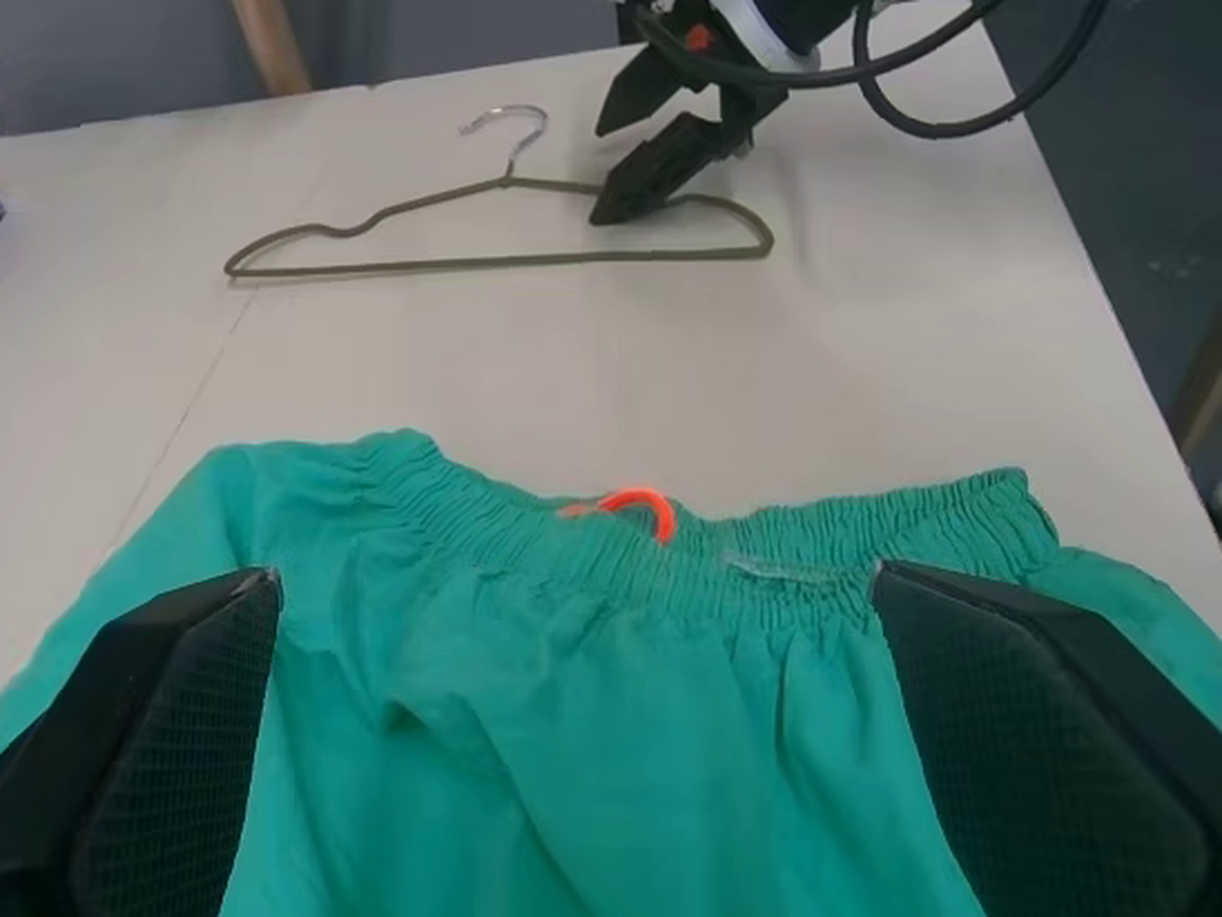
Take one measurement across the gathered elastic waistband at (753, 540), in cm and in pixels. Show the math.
Physical span ≈ 18.9 cm
Edges: (402, 519), (1046, 558)
Span in pixels = √((1046 − 402)² + (558 − 519)²) = 645 px
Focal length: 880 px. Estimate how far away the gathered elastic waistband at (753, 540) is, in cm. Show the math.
Depth = focal length × physical span ÷ span in pixels = 880 × 18.9 ÷ 645 = 25.8 cm
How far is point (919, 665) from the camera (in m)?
0.094
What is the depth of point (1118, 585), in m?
0.214
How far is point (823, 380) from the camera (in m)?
0.334
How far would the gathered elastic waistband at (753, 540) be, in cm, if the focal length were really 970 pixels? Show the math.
Depth = focal length × physical span ÷ span in pixels = 970 × 18.9 ÷ 645 = 28.4 cm
